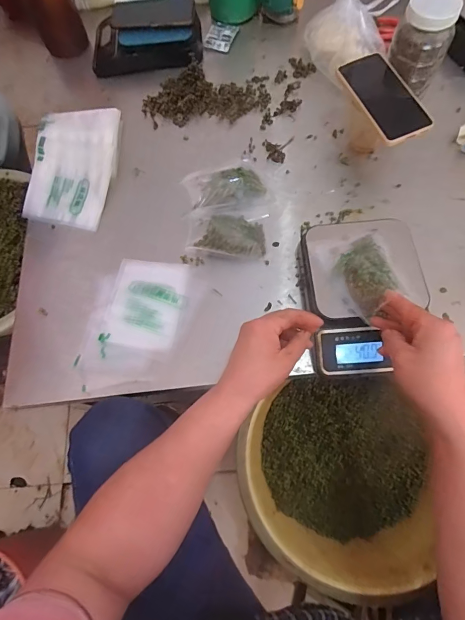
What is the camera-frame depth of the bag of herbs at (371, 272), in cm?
45.6
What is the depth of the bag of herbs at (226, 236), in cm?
56.0
